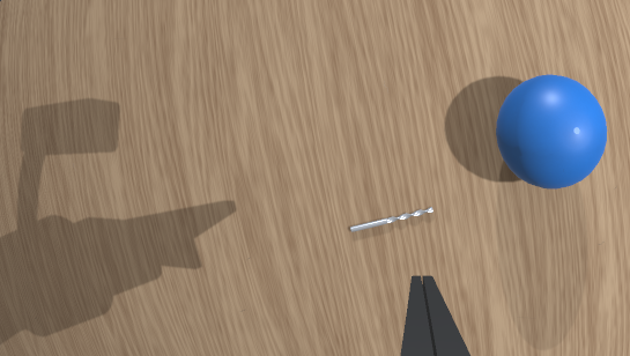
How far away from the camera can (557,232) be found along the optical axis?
0.225m

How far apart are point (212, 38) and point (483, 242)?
0.772ft

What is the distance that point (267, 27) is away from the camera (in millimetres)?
252

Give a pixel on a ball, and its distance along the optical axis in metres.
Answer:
(551,132), 0.163 metres

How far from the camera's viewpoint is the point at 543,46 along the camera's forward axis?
21.5 centimetres

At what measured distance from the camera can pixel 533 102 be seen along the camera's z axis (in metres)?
0.171

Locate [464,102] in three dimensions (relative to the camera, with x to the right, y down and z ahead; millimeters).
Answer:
(94, -49, 231)

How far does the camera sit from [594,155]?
0.532 ft

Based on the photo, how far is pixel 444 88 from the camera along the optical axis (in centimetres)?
23.2

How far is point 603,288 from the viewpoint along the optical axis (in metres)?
0.220

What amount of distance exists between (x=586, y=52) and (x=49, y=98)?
17.37 inches

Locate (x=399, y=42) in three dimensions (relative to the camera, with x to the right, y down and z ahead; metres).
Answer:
(0.052, -0.088, 0.235)

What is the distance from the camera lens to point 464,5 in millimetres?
224
